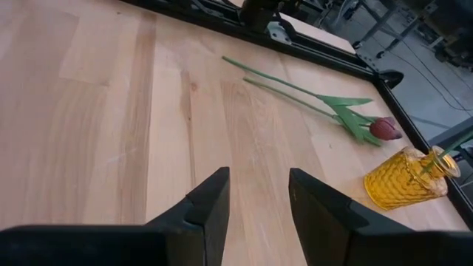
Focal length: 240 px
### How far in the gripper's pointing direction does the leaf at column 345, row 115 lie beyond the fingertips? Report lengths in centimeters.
The leaf at column 345, row 115: 30.6 cm.

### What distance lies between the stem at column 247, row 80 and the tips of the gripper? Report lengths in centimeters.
The fingertips are 28.7 cm from the stem at column 247, row 80.

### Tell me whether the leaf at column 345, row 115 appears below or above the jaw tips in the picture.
In the picture, the leaf at column 345, row 115 is above the jaw tips.

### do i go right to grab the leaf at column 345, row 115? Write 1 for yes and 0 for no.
1

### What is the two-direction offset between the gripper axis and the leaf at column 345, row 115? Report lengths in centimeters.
In the gripper's own frame, pointing the fingers straight at the leaf at column 345, row 115 calls for a shift of 17.8 cm to the right and 6.0 cm down.

